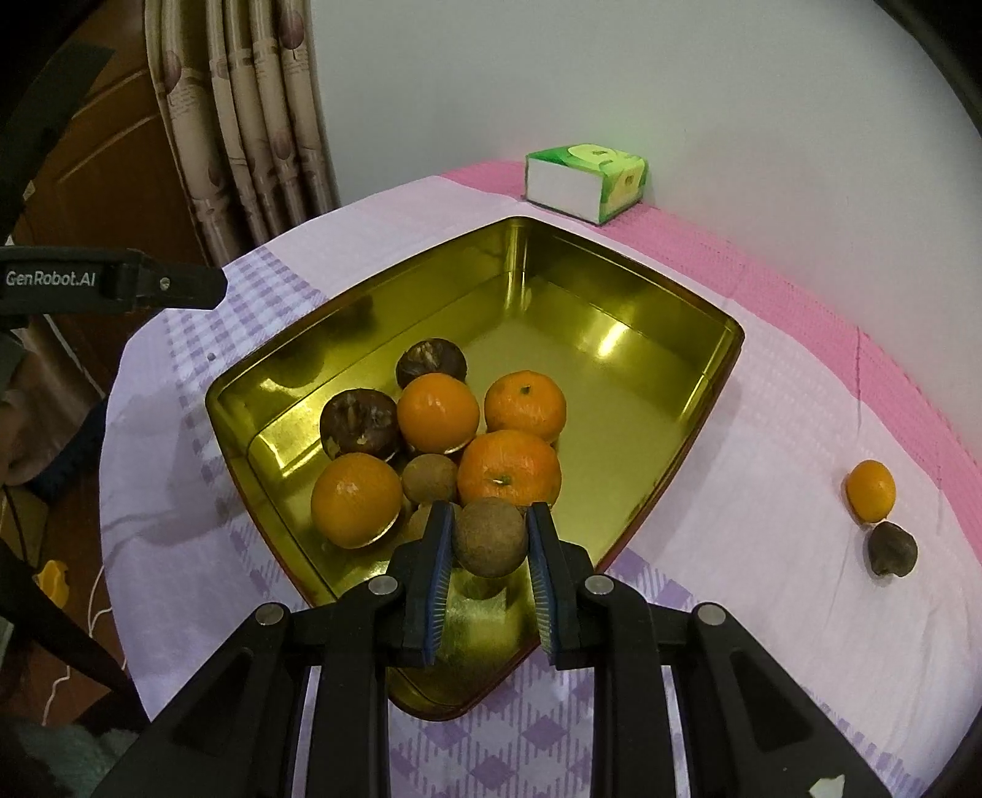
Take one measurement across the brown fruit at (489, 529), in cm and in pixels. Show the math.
Real size ≈ 2.4 cm
Opposite edges: (487, 498), (494, 578)
Size in pixels = √((494 − 487)² + (578 − 498)²) = 80 px
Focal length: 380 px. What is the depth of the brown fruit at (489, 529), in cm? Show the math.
Distance from the camera = focal length × real size / size in pixels = 380 × 2.4 / 80 = 11.4 cm
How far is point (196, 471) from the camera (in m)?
0.17
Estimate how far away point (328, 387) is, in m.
0.20
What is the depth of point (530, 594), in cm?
13.9
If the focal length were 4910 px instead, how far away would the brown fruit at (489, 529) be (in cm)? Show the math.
Distance from the camera = focal length × real size / size in pixels = 4910 × 2.4 / 80 = 147.3 cm
